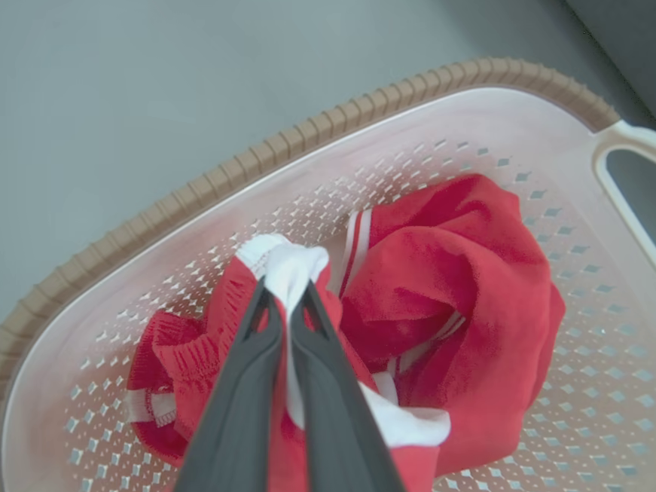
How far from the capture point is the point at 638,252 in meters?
0.187

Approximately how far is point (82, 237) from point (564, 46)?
523mm

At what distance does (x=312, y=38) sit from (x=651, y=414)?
0.382m

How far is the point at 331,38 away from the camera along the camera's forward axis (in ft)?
1.194

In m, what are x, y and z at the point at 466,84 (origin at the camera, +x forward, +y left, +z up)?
(0.176, -0.064, 0.074)

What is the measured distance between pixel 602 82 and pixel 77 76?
20.98 inches

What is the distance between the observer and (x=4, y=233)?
26.9 centimetres

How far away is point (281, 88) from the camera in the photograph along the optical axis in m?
0.343

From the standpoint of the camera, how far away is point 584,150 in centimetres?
18.5

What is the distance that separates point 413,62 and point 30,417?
407 millimetres

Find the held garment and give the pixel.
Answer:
(186, 362)

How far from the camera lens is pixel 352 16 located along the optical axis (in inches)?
14.70

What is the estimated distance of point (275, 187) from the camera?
177 millimetres

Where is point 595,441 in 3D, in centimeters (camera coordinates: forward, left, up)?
(21.2, -15.3, -11.2)

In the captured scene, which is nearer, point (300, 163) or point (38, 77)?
point (300, 163)

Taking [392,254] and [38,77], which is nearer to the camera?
[392,254]

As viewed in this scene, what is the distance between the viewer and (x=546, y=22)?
0.419 meters

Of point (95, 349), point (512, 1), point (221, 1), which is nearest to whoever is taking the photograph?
point (95, 349)
